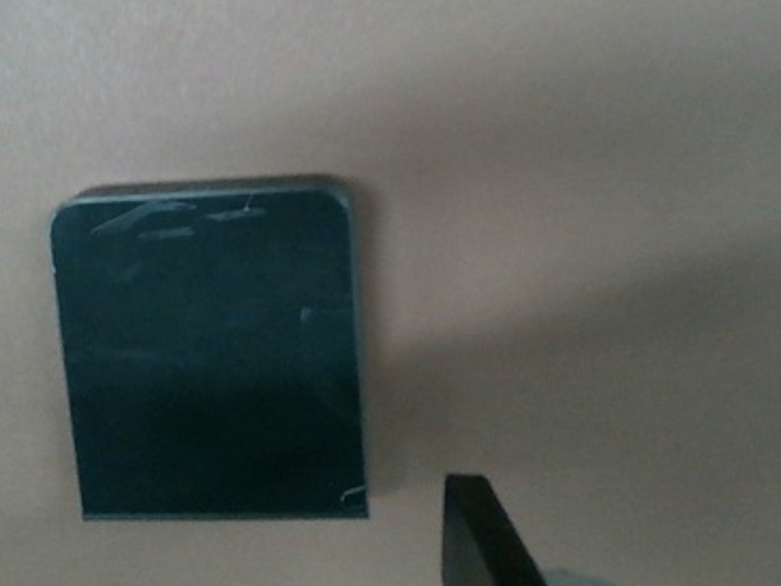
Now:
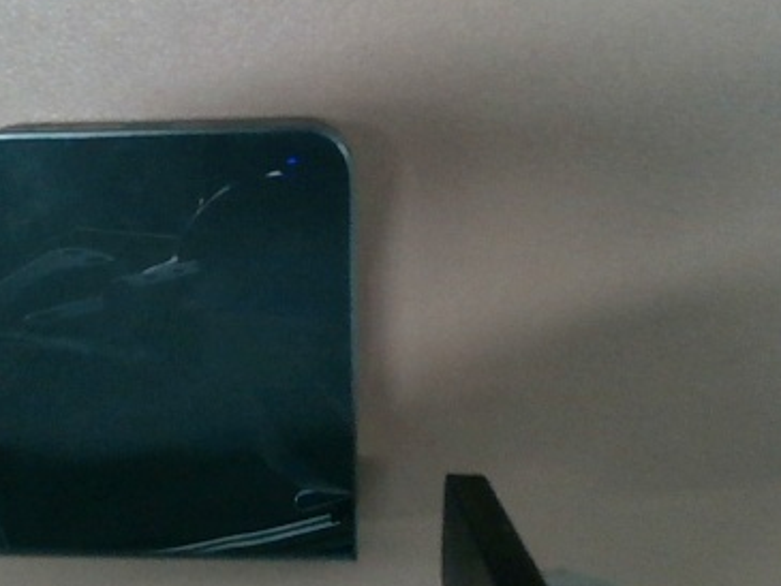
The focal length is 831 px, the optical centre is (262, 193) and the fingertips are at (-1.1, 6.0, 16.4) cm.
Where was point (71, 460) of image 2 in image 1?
[143, 445]
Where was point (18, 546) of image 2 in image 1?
[100, 512]
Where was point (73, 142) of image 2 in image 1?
[139, 204]
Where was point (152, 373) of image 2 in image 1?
[202, 374]
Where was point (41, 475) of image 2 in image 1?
[119, 457]
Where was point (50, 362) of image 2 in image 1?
[126, 369]
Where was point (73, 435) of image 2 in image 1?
[144, 425]
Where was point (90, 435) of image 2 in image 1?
[157, 425]
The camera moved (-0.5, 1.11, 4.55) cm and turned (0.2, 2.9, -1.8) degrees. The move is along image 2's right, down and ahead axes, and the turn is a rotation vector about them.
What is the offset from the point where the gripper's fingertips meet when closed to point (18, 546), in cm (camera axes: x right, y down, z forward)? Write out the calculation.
Same point in image 1: (100, 512)
Lens distortion: small
Corrected for the turn = (100, 512) rotated by (-0.2, -2.9, 1.8) degrees = (45, 513)
Parallax in y = 513 - 546 = -33 px
Pixels from centre = 513 - 193 = 320 px
Depth = (focal length * move down - pixels from centre * move ahead) / parallax = (831 * 1.11 - 320 * 4.55) / (-33) = (922.41 - 1456) / (-33) = -533.59 / (-33) = 16.2 cm
Right of the camera = (x - centre x) * depth / focal length = (18 - 262) * 16.2 / 831 = -4.8 cm
Down from the camera = (y - centre y) * depth / focal length = (546 - 193) * 16.2 / 831 = 6.9 cm
Offset = (right, down, depth) - fingertips = (-4.8, 6.9, 16.2) - (-1.1, 6.0, 16.4) = (-3.7, 0.9, -0.2) cm
Between the fingers? maybe
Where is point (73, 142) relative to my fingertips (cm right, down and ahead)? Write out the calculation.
Same point in image 1: (139, 204)
Lens distortion: small
Corrected for the turn = (139, 204) rotated by (-0.2, -2.9, 1.8) degrees = (95, 202)
Parallax in y = 202 - 142 = 60 px
Pixels from centre = 202 - 193 = 9 px
Depth = (focal length * move down - pixels from centre * move ahead) / parallax = (831 * 1.11 - 9 * 4.55) / 60 = (922.41 - 40.95) / 60 = 881.46 / 60 = 14.7 cm
Right of the camera = (x - centre x) * depth / focal length = (73 - 262) * 14.7 / 831 = -3.3 cm
Down from the camera = (y - centre y) * depth / focal length = (142 - 193) * 14.7 / 831 = -0.9 cm
Offset = (right, down, depth) - fingertips = (-3.3, -0.9, 14.7) - (-1.1, 6.0, 16.4) = (-2.2, -6.9, -1.7) cm
Between the fingers? no
